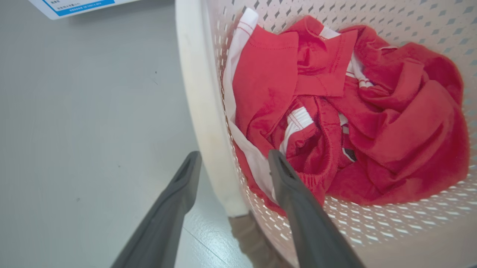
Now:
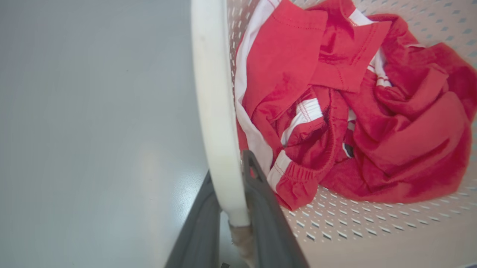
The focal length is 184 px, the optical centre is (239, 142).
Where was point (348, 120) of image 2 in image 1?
moved
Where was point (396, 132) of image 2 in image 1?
moved
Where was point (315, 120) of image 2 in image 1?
moved
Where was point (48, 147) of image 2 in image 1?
out of view
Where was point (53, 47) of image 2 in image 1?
out of view
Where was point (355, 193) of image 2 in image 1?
moved
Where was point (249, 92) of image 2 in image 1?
moved
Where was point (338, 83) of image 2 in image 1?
moved
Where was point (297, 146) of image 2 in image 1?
moved
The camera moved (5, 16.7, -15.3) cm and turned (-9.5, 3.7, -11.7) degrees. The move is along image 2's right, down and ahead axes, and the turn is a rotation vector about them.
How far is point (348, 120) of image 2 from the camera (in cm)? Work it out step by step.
In image 1: it moved, so can't triangulate
Depth by eye ≈ 18.1 cm
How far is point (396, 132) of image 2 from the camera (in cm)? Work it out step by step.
In image 1: it moved, so can't triangulate
Depth by eye ≈ 15.7 cm
